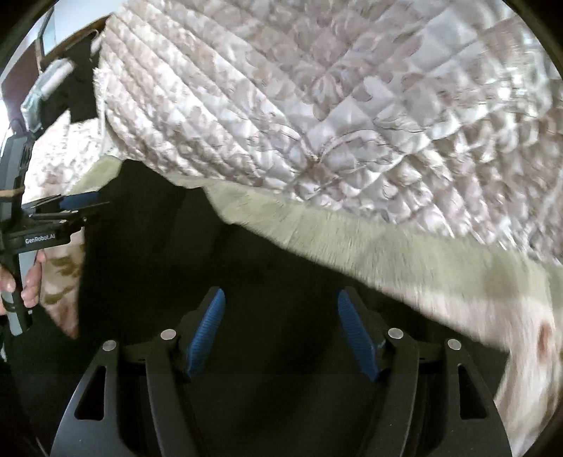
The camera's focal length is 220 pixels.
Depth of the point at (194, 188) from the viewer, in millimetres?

Somewhere near 239 mm.

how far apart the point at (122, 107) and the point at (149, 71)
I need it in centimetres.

Straight line: 10.3 cm.

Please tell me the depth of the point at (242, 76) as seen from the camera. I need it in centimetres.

The point at (242, 76) sits about 19.9 cm away.

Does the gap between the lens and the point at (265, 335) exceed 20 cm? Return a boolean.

false

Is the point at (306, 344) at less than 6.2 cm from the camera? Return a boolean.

false

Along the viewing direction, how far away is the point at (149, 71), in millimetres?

It's about 223 mm away.

